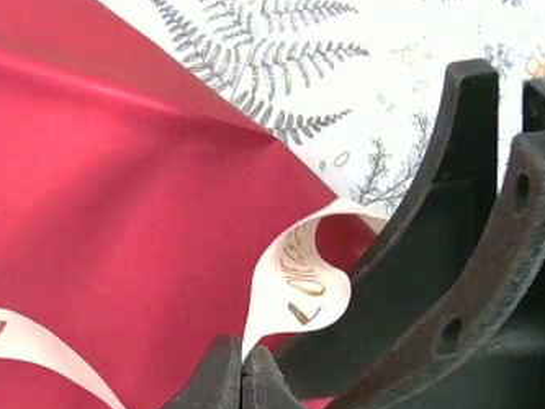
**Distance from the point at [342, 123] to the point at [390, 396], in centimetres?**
around 16.5 centimetres

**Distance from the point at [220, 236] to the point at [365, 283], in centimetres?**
around 6.2 centimetres

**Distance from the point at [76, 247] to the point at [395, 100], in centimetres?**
around 15.6 centimetres

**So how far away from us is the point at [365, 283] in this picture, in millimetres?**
around 192 millimetres

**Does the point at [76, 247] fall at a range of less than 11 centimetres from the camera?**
no

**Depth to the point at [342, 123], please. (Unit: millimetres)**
around 286 millimetres

